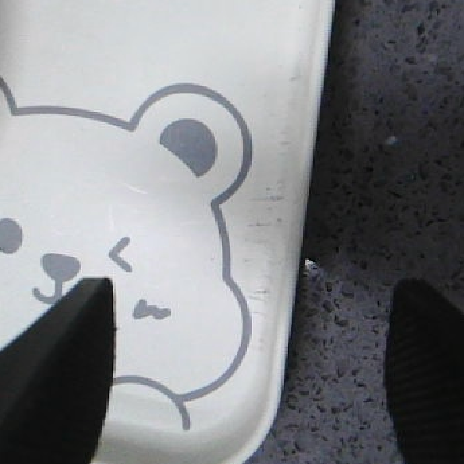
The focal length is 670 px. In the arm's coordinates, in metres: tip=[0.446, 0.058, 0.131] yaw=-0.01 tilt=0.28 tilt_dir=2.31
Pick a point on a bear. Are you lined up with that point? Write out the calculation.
Bear: pixel (32, 199)
Spot straight below the gripper: (293, 235)
Offset right in the image: about -0.078 m
Offset up in the image: about 0.004 m
Image right, in the arm's axes = (cos(yaw), sin(yaw)) = (cos(-0.01), sin(-0.01)) = (1.000, -0.010)
Image up, in the arm's axes = (-sin(yaw), cos(yaw)) = (0.010, 1.000)
Move = offset right * image right + offset up * image up = -0.078 * (1.000, -0.010) + 0.004 * (0.010, 1.000) = (-0.078, 0.005) m
Goal = tip + move = (0.446, 0.058) + (-0.078, 0.005) = (0.368, 0.063) m
Distance to move = sqrt((-0.078)^2 + 0.005^2) = 0.078 m
Lined up (within 0.02 m)? 0.078 >= 0.02, so no
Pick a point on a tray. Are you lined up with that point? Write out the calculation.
Tray: pixel (131, 11)
Spot straight below the gripper: (293, 235)
Offset right in the image: about -0.048 m
Offset up in the image: about 0.060 m
Image right, in the arm's axes = (cos(yaw), sin(yaw)) = (cos(-0.01), sin(-0.01)) = (1.000, -0.010)
Image up, in the arm's axes = (-sin(yaw), cos(yaw)) = (0.010, 1.000)
Move = offset right * image right + offset up * image up = -0.048 * (1.000, -0.010) + 0.060 * (0.010, 1.000) = (-0.047, 0.060) m
Goal = tip + move = (0.446, 0.058) + (-0.047, 0.060) = (0.399, 0.118) m
Distance to move = sqrt((-0.047)^2 + 0.060^2) = 0.076 m
Lined up (within 0.02 m)? 0.076 >= 0.02, so no
